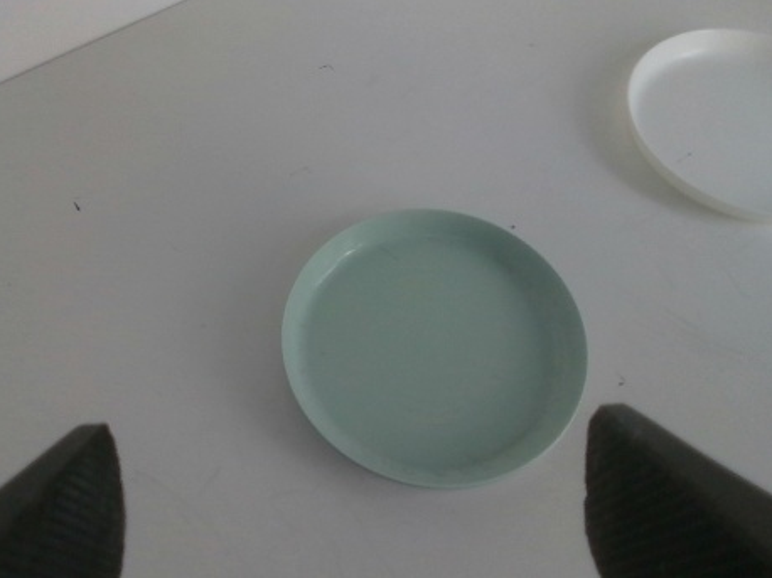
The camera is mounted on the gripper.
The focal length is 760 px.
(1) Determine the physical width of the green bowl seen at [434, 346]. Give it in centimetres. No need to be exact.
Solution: 19 cm.
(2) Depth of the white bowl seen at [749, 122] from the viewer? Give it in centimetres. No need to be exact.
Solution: 62 cm.
